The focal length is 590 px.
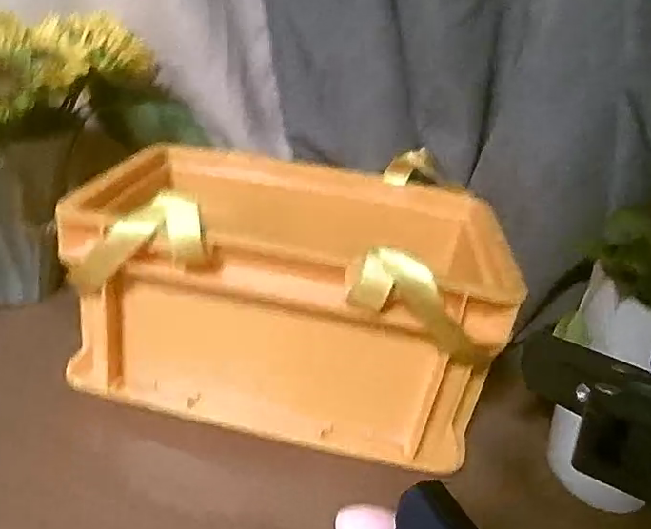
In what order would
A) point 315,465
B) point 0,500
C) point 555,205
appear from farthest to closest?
1. point 555,205
2. point 315,465
3. point 0,500

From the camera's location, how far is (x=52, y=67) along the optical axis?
37.7 cm

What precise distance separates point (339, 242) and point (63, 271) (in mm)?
271

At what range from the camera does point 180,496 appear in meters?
0.324

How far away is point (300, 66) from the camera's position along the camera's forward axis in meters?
0.547

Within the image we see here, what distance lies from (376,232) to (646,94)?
28.1 cm

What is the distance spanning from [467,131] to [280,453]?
303 mm

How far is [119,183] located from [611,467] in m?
0.370

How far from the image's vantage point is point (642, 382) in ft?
0.392

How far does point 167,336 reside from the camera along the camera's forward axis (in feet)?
1.207

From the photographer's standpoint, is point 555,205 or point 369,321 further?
point 555,205

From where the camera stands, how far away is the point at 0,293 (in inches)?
18.58

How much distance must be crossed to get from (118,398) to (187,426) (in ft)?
0.171

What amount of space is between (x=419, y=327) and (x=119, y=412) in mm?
213

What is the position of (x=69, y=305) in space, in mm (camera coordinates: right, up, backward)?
(-231, -36, -496)

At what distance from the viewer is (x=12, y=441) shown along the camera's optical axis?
1.087 ft

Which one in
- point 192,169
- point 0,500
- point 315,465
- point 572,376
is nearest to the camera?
point 572,376

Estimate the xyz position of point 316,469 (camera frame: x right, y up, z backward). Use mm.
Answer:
(-2, -132, -366)

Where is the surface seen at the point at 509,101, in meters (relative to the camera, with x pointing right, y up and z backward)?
(0.146, 0.124, -0.425)

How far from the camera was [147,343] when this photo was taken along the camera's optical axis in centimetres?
37.3

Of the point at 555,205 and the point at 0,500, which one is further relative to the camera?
the point at 555,205

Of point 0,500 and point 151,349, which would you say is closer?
point 0,500

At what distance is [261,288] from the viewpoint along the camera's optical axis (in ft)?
1.099
